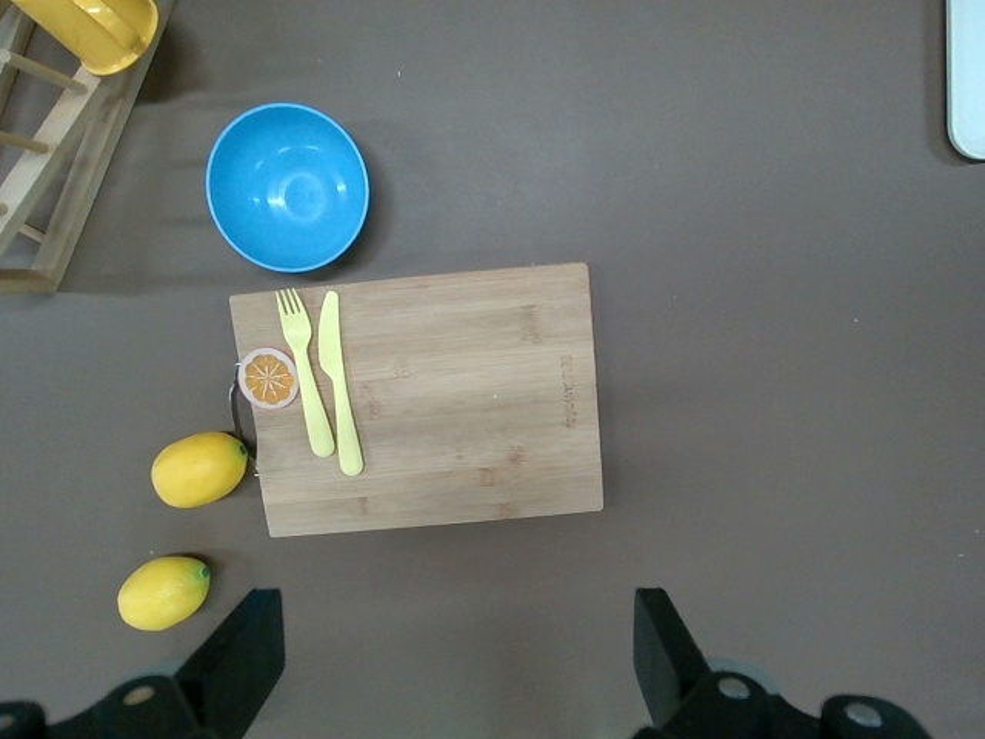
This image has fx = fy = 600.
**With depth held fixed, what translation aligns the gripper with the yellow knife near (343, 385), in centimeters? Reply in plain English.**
Approximately 13 centimetres to the left and 2 centimetres up.

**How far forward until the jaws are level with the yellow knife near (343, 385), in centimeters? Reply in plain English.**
Approximately 40 centimetres.

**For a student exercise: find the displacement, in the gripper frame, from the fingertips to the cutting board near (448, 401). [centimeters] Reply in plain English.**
4 centimetres to the left, 0 centimetres up and 40 centimetres forward from the fingertips.

